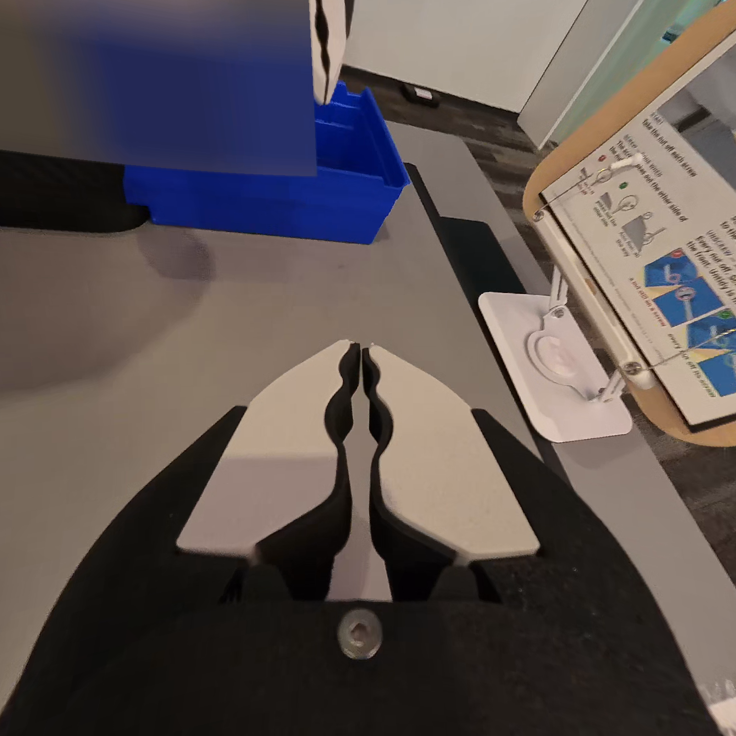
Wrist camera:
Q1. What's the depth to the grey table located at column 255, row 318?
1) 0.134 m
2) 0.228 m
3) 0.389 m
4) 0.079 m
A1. 3) 0.389 m

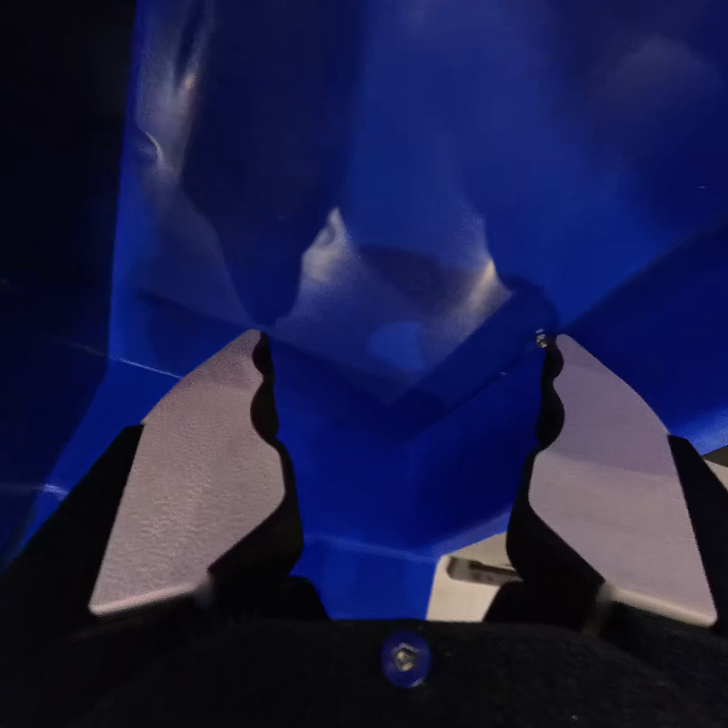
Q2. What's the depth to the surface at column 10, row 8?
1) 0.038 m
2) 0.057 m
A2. 2) 0.057 m

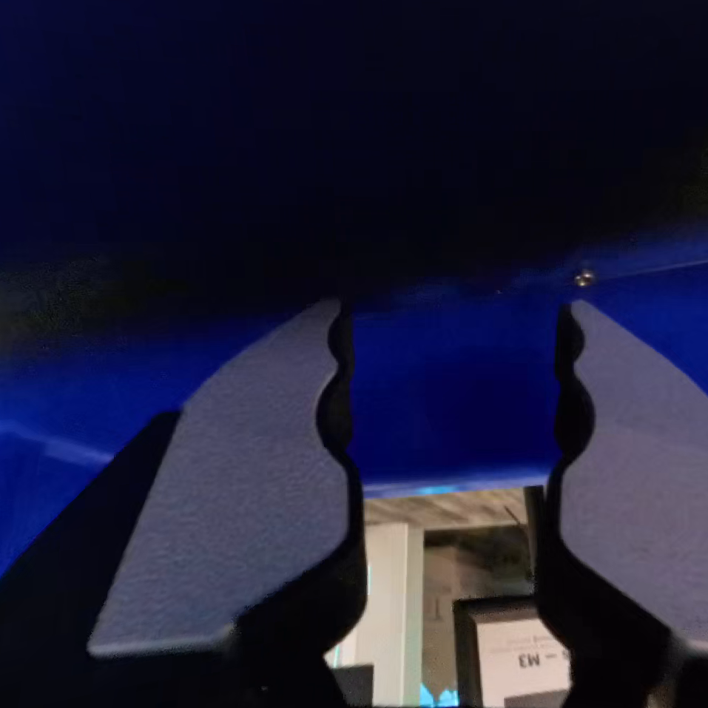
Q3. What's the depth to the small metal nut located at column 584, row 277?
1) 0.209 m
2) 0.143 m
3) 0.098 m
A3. 2) 0.143 m

